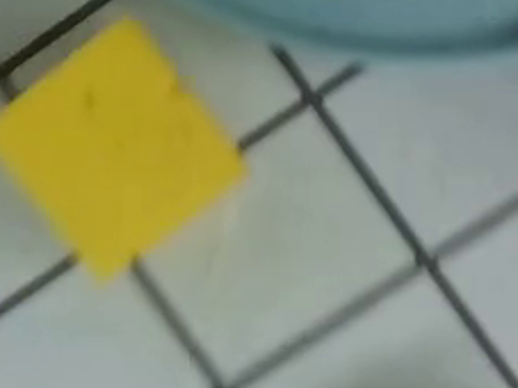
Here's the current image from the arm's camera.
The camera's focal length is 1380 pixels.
**How far should the jaws open to grab the yellow block at (110, 142)?**
The width across the yellow block at (110, 142) works out to 3.5 centimeters.

